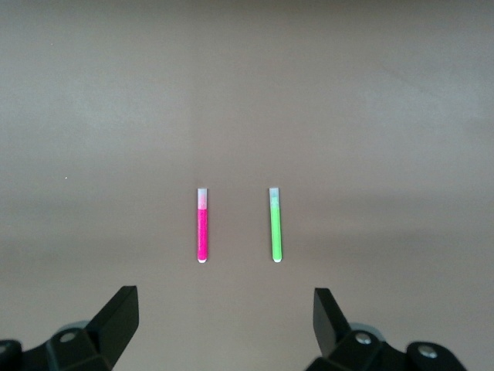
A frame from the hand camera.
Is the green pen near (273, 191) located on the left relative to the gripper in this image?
no
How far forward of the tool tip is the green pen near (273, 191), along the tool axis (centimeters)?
35.7 centimeters
